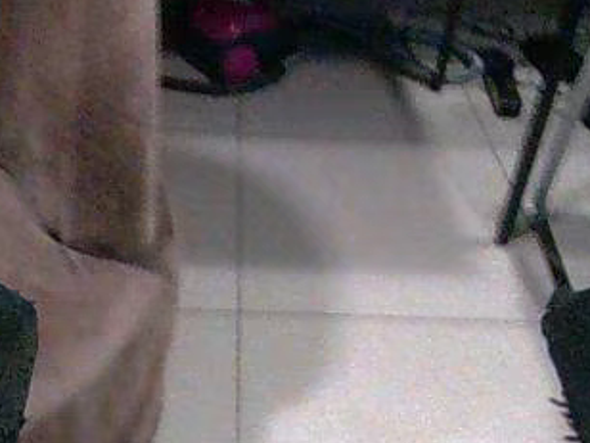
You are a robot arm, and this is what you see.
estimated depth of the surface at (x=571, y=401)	10 centimeters
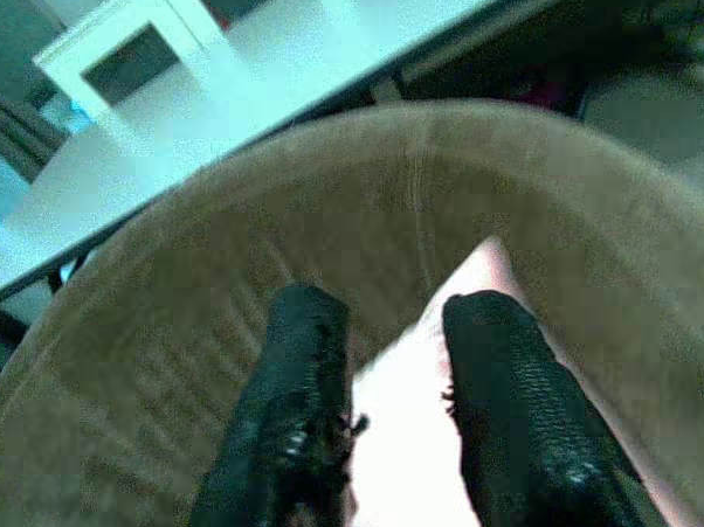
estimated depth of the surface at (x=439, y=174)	40 centimeters
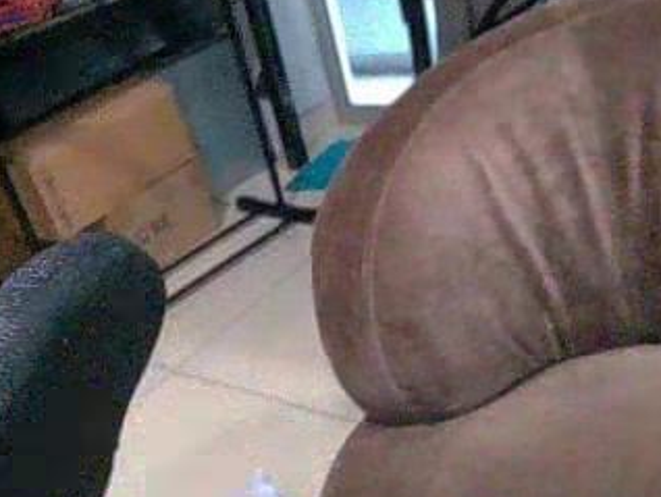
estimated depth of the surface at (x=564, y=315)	85 centimeters
